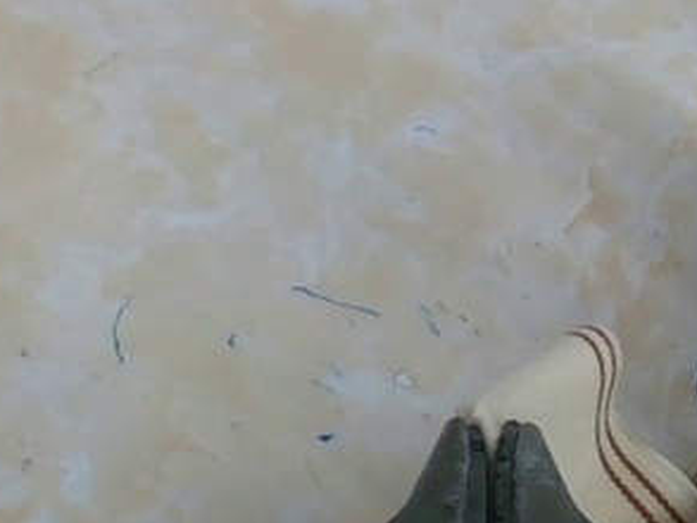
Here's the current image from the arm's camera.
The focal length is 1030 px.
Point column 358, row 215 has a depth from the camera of 0.295 m.
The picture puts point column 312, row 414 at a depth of 0.262 m.
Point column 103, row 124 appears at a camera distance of 0.301 m.
